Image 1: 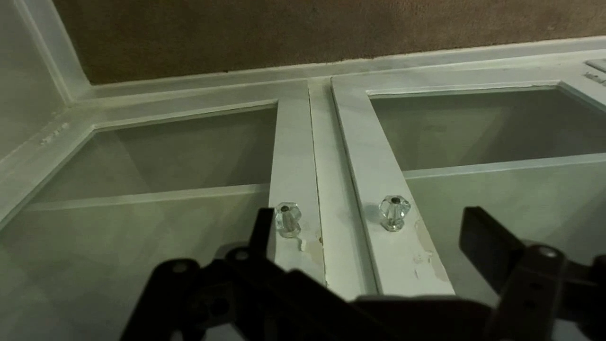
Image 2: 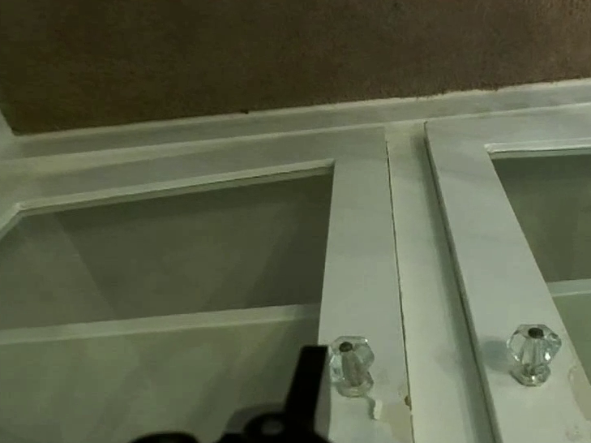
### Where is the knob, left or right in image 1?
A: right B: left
A

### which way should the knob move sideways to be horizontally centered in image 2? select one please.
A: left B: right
A

